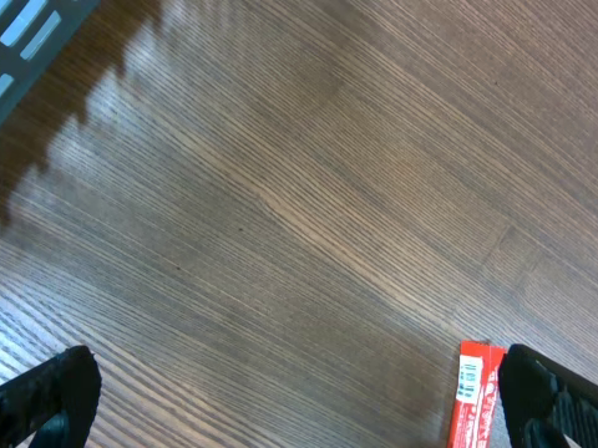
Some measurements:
From this vantage point, how far off is the surface at (21, 280), in cm? Roughly is fine. Return JSON.
Answer:
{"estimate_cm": 24}
What's the distance to the surface at (150, 330) from the camera position, in cm? Roughly is fine. Return JSON.
Answer:
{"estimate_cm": 25}
How much more remote from the camera is the surface at (564, 339) than the surface at (131, 29), in cm? Roughly is fine. Return JSON.
Answer:
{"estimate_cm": 7}
